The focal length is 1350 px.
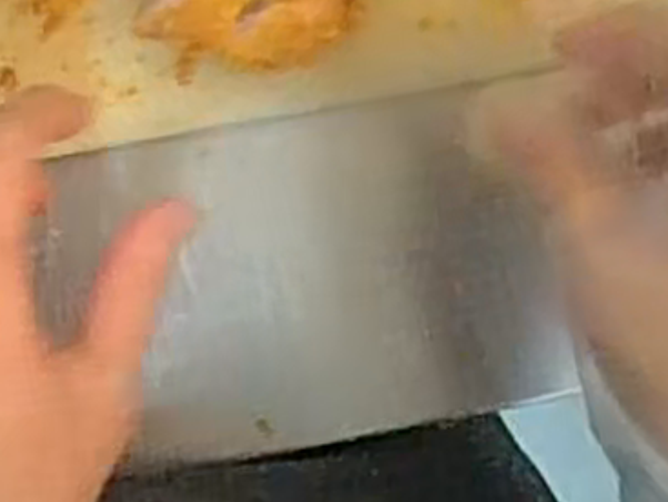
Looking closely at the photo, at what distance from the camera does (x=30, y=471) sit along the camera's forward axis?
0.303m

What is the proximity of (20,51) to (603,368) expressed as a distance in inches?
7.40

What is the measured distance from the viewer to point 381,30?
42.3 centimetres

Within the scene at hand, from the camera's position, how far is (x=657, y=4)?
14.78 inches

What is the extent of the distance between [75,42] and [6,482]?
15.3cm

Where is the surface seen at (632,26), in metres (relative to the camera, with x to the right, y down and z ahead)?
(0.079, -0.061, 0.377)

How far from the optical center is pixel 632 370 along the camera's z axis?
1.167 ft

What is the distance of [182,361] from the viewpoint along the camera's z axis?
43.2cm

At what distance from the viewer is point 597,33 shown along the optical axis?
38.2 cm

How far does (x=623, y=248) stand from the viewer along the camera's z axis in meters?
0.360

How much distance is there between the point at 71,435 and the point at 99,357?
2.0 centimetres

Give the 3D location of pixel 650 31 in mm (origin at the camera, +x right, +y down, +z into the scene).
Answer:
(83, -59, 374)

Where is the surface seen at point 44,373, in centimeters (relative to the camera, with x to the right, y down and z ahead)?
(-6.6, 2.8, 30.3)

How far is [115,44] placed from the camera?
0.403m

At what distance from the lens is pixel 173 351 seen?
430 millimetres
